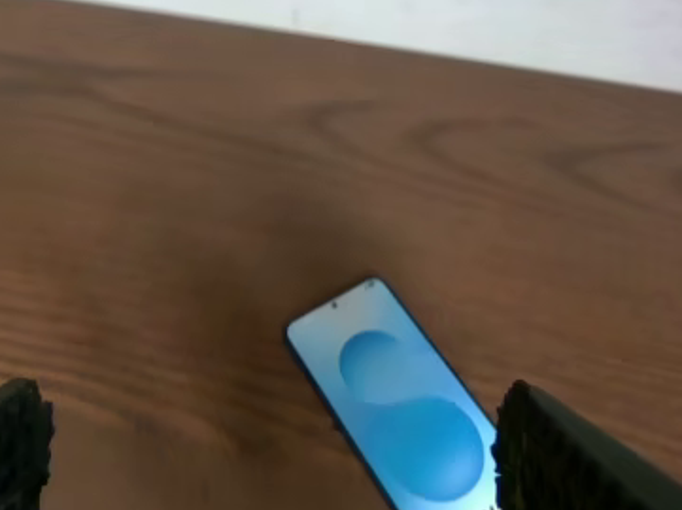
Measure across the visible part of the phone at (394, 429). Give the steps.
True size ≈ 7.4 cm
Endpoints: (357, 454), (463, 385)
Apparent size = √((463 − 357)² + (454 − 385)²) = 126 px
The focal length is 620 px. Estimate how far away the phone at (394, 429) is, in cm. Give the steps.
Depth = focal length × true size ÷ apparent size = 620 × 7.4 ÷ 126 = 36.4 cm
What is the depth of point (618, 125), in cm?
50.1
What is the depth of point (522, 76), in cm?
52.9
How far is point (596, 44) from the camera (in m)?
0.504
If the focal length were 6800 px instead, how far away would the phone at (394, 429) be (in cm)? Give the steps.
Depth = focal length × true size ÷ apparent size = 6800 × 7.4 ÷ 126 = 399.4 cm
